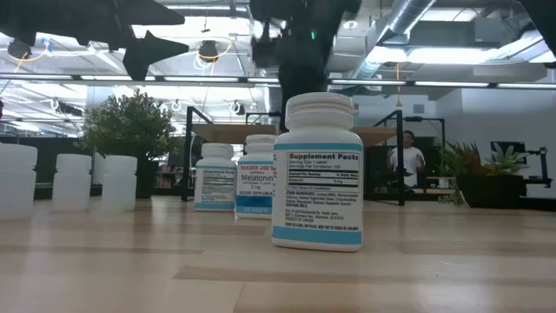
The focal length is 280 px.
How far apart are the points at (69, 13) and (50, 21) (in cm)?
3.0
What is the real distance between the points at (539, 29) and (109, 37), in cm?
60.5
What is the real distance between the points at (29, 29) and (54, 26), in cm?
3.9
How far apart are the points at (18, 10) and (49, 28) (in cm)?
3.5
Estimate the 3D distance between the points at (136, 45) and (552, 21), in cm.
59.0
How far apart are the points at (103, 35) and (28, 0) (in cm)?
9.0
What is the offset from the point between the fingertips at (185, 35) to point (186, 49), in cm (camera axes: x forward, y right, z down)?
2.1, -0.6, 1.3
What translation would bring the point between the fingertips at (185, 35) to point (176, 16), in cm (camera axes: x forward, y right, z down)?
-3.0, -0.2, -1.4
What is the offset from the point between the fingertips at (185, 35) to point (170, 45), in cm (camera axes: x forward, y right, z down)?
2.0, -2.9, 0.8
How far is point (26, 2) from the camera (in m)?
0.36
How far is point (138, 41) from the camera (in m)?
0.44
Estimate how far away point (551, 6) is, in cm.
37.6
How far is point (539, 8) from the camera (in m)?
0.39
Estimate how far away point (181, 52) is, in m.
0.44
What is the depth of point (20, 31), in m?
0.37
